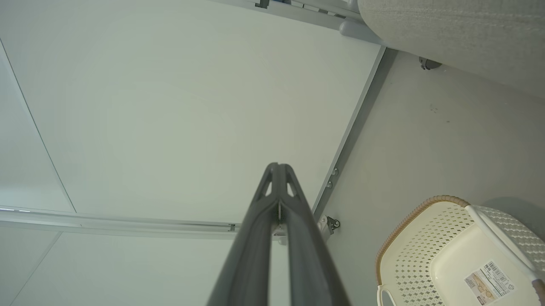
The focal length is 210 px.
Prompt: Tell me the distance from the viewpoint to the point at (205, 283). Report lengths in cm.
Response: 83.1

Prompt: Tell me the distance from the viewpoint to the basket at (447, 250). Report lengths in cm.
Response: 45.9

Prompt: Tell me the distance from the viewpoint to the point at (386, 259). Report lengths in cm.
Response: 48.5

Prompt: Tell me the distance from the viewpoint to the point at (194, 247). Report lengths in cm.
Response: 93.6

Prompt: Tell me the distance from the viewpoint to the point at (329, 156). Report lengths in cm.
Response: 91.3

